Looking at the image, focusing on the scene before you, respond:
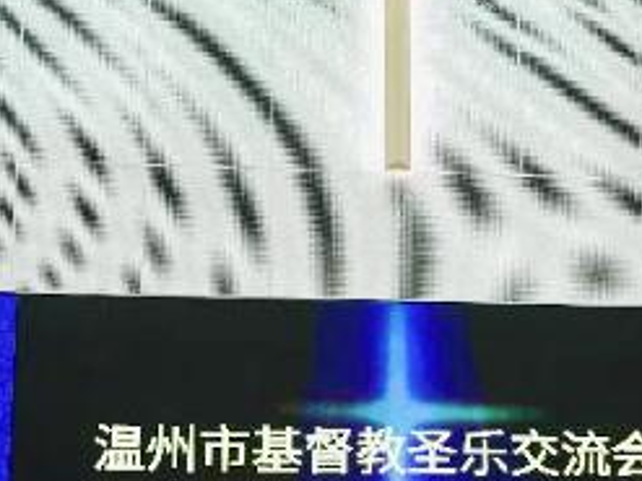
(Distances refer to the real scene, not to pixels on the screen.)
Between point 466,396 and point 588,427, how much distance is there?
2.86 ft

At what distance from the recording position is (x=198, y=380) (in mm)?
11904

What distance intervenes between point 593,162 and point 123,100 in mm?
3246

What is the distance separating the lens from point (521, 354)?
12132 mm

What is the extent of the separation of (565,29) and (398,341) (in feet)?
8.17

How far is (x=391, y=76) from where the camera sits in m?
11.8

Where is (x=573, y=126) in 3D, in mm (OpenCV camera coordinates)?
(1742, -790, 12362)

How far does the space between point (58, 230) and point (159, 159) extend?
82cm

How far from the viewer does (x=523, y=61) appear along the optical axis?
12.4 metres

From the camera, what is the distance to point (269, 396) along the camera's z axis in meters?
11.9

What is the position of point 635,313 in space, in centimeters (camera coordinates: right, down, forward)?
(216, 50, 1228)

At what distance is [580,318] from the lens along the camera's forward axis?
12211mm

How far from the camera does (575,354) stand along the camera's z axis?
12.2 metres

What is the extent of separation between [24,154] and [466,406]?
3.40 m

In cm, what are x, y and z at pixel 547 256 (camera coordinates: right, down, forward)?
(154, 11, 1222)

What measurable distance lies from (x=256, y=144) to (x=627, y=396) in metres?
3.07

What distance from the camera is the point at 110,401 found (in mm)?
11801

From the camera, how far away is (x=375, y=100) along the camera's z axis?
12.2 m
